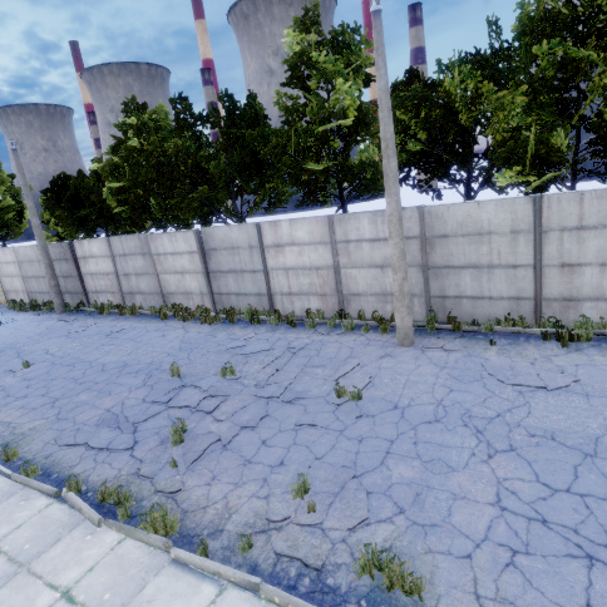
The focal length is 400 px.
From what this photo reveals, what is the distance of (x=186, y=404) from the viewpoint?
9960 mm

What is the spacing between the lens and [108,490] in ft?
23.0

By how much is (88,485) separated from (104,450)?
3.53 ft

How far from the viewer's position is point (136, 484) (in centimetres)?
747

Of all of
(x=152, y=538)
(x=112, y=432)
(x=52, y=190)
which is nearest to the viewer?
(x=152, y=538)

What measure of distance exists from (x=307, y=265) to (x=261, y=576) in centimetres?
1027

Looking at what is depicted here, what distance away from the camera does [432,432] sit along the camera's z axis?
7.64 m

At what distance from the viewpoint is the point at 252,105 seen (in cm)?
1677

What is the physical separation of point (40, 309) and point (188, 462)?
1987cm

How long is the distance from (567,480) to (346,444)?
11.5ft

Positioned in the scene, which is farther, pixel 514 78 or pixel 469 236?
pixel 514 78

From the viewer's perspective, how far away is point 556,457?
6561 millimetres

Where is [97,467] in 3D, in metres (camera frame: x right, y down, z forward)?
(-4.05, 3.19, 8.18)

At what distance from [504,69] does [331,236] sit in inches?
311

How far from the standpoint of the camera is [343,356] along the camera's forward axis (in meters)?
11.4

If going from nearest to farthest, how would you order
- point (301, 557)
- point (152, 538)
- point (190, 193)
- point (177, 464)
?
point (301, 557)
point (152, 538)
point (177, 464)
point (190, 193)

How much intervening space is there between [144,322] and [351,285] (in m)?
9.59

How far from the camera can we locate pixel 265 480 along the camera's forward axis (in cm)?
707

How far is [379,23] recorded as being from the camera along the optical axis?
30.1ft

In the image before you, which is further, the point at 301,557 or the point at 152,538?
the point at 152,538

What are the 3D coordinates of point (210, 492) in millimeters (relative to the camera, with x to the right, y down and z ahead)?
(-1569, 3166, 7016)

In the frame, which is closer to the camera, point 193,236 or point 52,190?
point 193,236

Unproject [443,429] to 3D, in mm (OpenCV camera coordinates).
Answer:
(2644, 2347, 7663)
